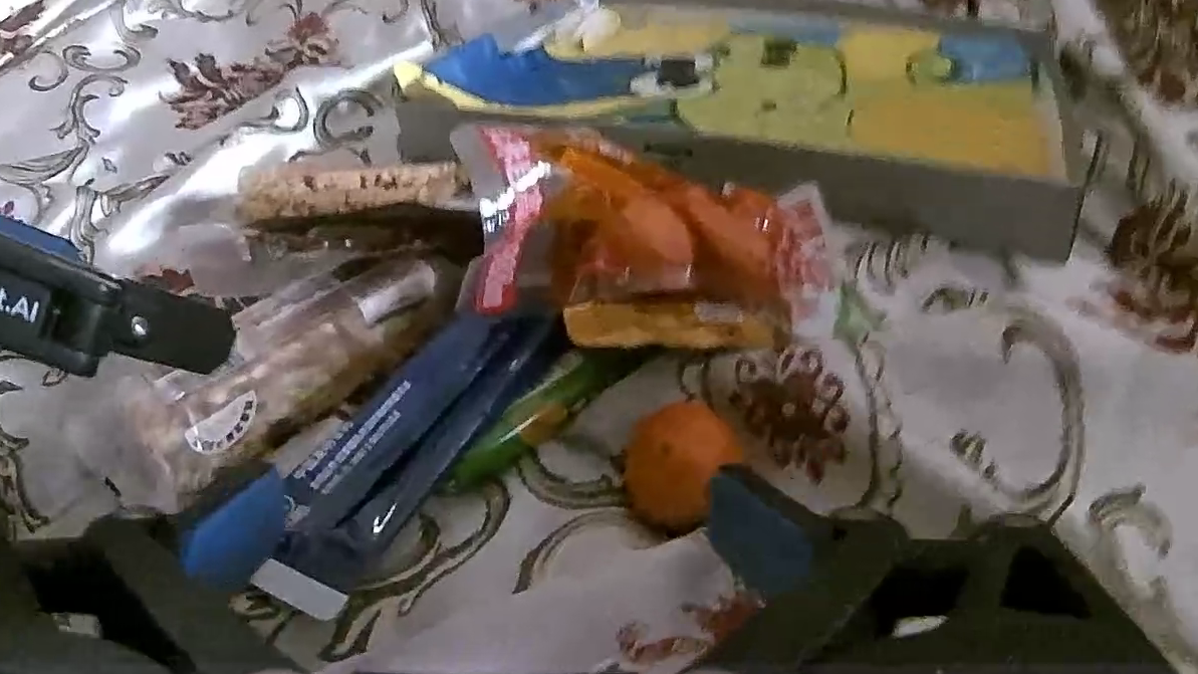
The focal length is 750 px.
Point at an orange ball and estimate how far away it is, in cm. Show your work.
Pixel: (677, 449)
Opposite edges: (642, 520), (709, 408)
Apparent size = sqrt((709 - 642)^2 + (520 - 408)^2) = 131 px
Real size ≈ 3.5 cm
Depth = focal length * real size / apparent size = 750 * 3.5 / 131 = 20.0 cm
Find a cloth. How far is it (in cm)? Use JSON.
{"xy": [1113, 395], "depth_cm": 15.7}
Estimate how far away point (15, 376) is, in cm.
24.0
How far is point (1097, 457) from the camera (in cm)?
15.3
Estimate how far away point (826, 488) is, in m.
0.18
